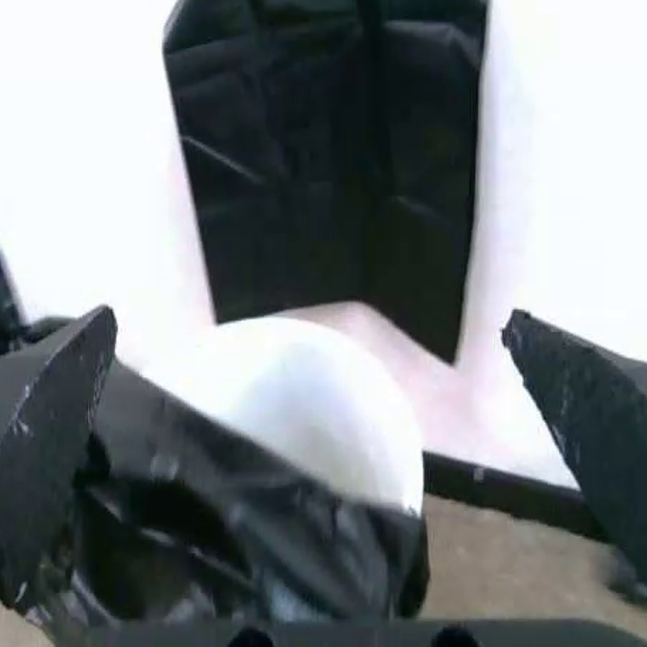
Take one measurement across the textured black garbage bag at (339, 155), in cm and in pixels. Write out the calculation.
True size: about 27.1 cm
Opposite edges: (183, 145), (474, 165)
Size in pixels = sqrt((474 - 183)^2 + (165 - 145)^2) = 292 px
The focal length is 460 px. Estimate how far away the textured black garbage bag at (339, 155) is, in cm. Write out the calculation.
Depth = focal length * true size / size in pixels = 460 * 27.1 / 292 = 42.7 cm
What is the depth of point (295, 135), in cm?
44.8
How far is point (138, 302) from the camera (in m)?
0.685
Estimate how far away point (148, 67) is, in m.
0.520
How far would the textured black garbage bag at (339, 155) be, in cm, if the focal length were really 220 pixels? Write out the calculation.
Depth = focal length * true size / size in pixels = 220 * 27.1 / 292 = 20.4 cm
